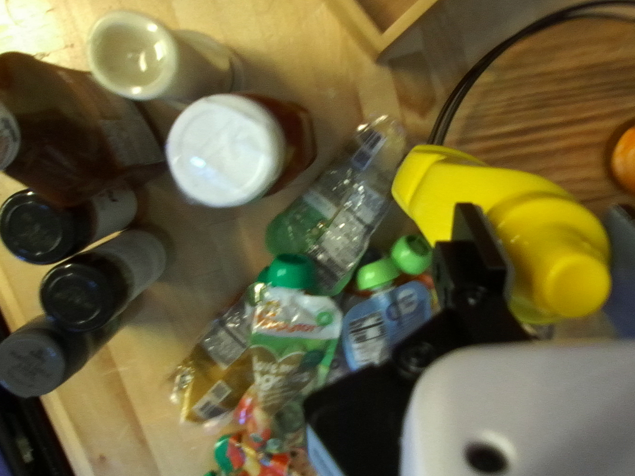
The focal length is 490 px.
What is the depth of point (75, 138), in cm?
25.5
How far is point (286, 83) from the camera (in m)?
0.363
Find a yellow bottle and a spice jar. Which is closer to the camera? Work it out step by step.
Yellow bottle: pixel (550, 232), depth: about 14.1 cm
Spice jar: pixel (241, 137), depth: about 22.6 cm
Depths: 14.1 < 22.6
Answer: yellow bottle
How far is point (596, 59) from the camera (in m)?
0.341
